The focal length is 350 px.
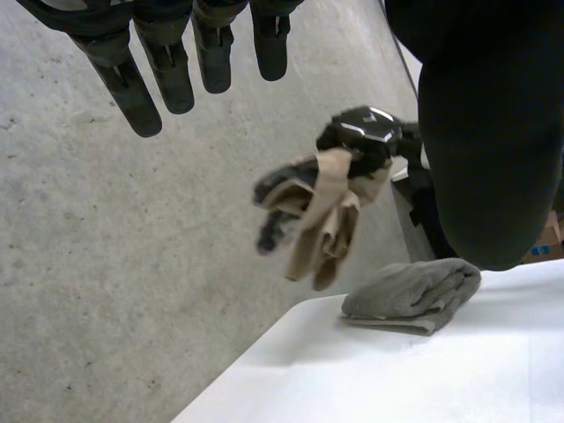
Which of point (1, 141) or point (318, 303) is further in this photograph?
point (318, 303)

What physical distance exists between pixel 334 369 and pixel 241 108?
74.0 cm

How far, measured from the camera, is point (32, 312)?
50.7cm

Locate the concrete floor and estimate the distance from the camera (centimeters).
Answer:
(115, 264), 61.7 centimeters

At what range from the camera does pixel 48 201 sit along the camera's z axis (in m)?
0.562

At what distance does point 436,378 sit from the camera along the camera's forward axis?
43.3 cm

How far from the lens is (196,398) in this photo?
2.150ft

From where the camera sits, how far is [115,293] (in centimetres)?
60.3

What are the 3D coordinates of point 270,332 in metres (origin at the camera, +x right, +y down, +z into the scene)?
(-0.030, 0.281, 0.821)

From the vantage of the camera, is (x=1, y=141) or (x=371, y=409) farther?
(x=1, y=141)

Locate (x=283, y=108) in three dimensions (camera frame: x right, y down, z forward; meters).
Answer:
(0.001, -0.354, 1.159)

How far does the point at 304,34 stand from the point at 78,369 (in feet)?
4.525

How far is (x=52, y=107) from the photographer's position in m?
0.607

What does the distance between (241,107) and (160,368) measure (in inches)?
27.64

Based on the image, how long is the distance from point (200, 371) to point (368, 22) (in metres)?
2.193

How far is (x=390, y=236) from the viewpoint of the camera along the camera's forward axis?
60.79 inches

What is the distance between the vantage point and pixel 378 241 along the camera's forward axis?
143.0 centimetres

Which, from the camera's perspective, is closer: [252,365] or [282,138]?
[252,365]

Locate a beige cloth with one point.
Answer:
[324,217]
